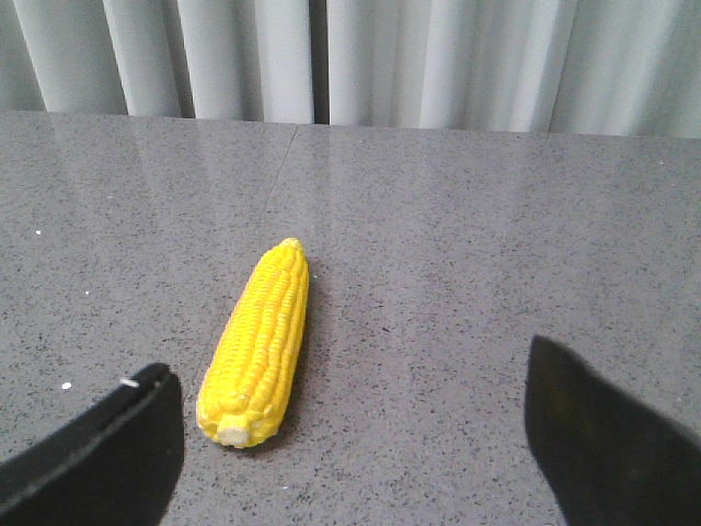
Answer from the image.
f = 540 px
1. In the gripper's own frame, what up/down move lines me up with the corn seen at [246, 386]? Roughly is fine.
10 cm down.
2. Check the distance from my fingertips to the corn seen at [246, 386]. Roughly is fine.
19 cm.
